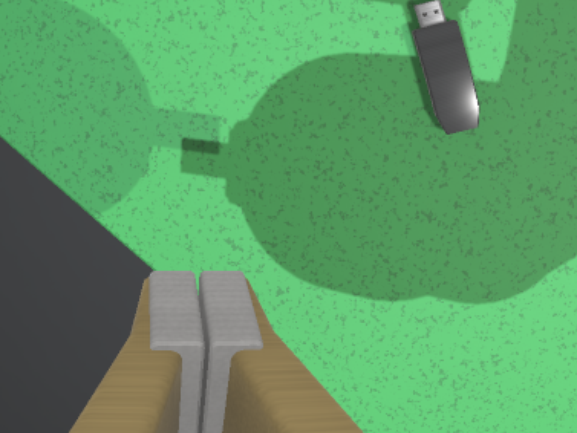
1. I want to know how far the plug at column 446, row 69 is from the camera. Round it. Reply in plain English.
About 16 cm.
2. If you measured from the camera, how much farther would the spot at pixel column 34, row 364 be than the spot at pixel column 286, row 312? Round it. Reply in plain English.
The spot at pixel column 34, row 364 is 96 cm farther back.
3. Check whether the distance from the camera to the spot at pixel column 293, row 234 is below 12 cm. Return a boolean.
false
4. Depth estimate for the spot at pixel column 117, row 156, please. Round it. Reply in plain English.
It's 19 cm away.
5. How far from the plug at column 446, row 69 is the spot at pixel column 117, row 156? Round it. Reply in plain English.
11 cm
